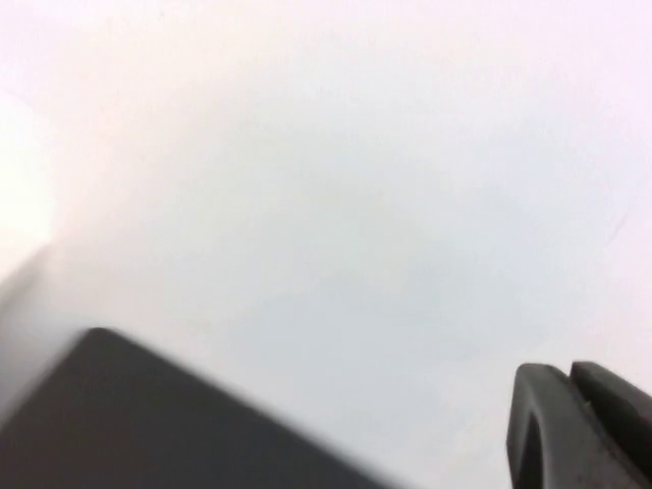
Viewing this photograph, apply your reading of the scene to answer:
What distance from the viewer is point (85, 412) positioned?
591 millimetres

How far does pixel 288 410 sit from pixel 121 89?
37.3 cm

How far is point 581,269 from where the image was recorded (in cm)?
57.7

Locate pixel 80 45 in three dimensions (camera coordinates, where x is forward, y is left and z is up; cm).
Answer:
(55.0, 21.7, 18.1)

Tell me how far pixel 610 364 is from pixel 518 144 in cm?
24.5

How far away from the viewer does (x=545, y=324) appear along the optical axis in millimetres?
601

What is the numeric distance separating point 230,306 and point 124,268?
0.12 meters

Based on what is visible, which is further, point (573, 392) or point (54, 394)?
point (54, 394)

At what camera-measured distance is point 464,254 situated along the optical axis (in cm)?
58.3

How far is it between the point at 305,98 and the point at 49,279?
342mm

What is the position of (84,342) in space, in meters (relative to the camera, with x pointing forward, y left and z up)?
(0.673, 0.263, -0.100)

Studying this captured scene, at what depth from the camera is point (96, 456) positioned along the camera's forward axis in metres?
0.56

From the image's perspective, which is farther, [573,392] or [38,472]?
[38,472]

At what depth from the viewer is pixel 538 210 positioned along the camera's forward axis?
0.56 meters

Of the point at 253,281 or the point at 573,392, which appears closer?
the point at 573,392

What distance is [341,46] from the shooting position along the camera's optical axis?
0.52 metres

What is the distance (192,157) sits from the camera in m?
0.58

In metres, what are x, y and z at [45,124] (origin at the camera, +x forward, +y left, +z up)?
(0.585, 0.265, 0.118)

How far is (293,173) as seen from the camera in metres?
0.57

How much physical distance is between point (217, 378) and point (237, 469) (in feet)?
0.33

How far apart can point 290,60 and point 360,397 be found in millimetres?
353
